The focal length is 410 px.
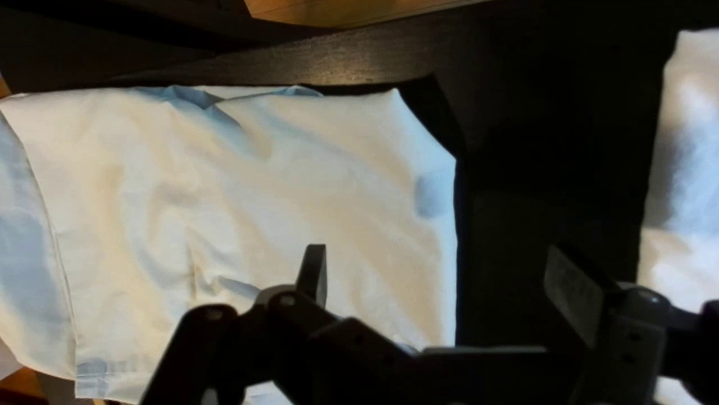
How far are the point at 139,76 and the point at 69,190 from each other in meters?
0.115

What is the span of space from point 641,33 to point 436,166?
0.100m

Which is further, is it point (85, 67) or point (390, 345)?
point (85, 67)

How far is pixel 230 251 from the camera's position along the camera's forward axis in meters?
0.274

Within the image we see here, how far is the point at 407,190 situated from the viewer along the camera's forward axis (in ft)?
0.714

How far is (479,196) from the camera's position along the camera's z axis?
8.20 inches

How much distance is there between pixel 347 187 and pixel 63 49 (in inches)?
8.61

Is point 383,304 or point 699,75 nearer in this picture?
point 699,75

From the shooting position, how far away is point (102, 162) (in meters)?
0.288

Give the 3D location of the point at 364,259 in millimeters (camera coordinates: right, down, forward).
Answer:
(2, 31, 238)

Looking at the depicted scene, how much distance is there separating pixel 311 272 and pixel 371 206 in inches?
3.91

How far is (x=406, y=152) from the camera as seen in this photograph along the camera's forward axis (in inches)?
8.35

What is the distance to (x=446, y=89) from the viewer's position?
199 mm

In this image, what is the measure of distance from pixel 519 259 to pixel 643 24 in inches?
4.50

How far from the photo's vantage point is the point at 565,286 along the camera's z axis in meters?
0.147

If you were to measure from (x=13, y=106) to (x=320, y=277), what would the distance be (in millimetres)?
303

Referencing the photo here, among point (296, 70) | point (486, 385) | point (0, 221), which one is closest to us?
point (486, 385)

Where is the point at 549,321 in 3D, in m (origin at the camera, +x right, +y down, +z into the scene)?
(0.099, 0.061, 0.217)

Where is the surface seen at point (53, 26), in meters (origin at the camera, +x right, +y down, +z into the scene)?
(-0.204, -0.118, 0.273)

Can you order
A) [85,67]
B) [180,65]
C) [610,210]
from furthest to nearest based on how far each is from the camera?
[85,67] > [180,65] > [610,210]

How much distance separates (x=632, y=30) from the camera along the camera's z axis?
16.6 centimetres

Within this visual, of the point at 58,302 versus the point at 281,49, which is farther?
the point at 58,302

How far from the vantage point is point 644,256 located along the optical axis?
181mm
